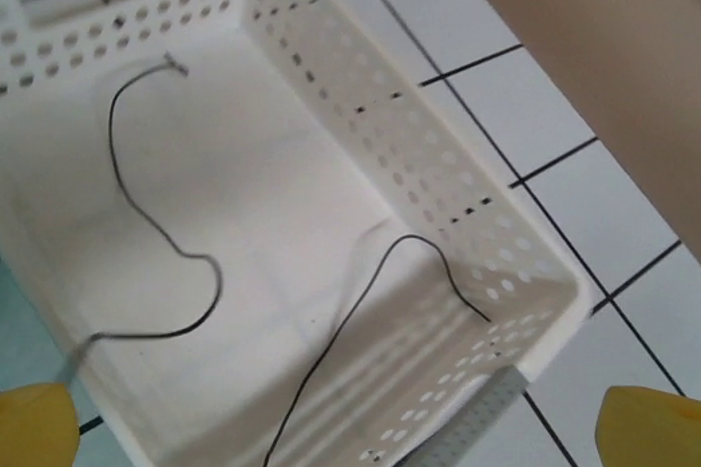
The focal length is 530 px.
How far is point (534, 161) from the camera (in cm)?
39.4
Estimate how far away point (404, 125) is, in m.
0.303
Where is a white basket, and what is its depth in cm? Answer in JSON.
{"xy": [294, 145], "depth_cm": 34.5}
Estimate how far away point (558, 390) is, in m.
0.322
